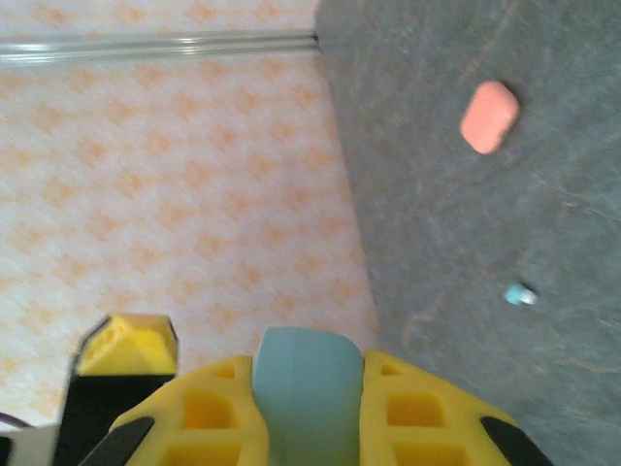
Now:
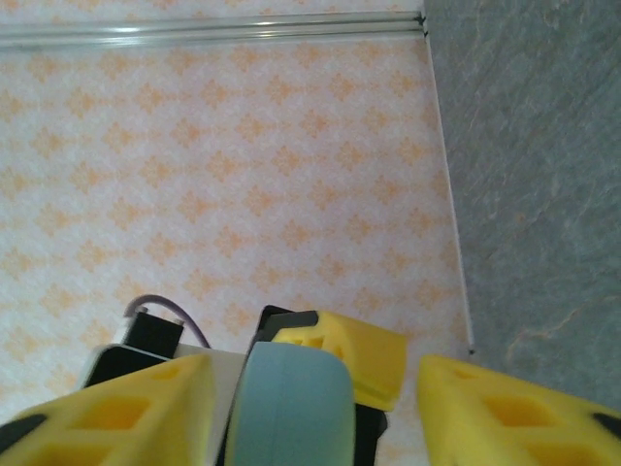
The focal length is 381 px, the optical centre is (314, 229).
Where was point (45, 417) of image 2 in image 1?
on the gripper
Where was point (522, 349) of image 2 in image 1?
[412, 332]
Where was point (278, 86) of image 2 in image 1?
[184, 102]
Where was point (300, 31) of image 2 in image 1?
[201, 49]
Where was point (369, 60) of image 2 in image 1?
[271, 75]
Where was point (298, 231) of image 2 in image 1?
[211, 242]
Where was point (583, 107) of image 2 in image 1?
[430, 120]
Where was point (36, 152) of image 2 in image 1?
out of view
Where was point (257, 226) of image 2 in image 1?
[170, 240]
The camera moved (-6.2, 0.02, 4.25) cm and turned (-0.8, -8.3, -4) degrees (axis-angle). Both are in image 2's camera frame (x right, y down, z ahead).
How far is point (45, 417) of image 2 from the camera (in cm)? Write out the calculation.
Match in image 1: it moves with the camera, so can't triangulate
Estimated depth ≈ 6.3 cm
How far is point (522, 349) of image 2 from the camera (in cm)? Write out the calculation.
Match in image 1: (412, 332)
Lens distortion: small
Corrected for the turn = (412, 332) rotated by (0.8, 8.3, 4) degrees = (465, 340)
Disparity in x = 465 - 522 = -57 px
Pixels from centre = 465 - 314 = 151 px
Depth = (focal length × move right - pixels from centre × move ahead) / disparity = (381 × (-6.2) - 151 × 4.25) / (-57) = (-2362.2 - 641.75) / (-57) = -3003.95 / (-57) = 52.7 cm
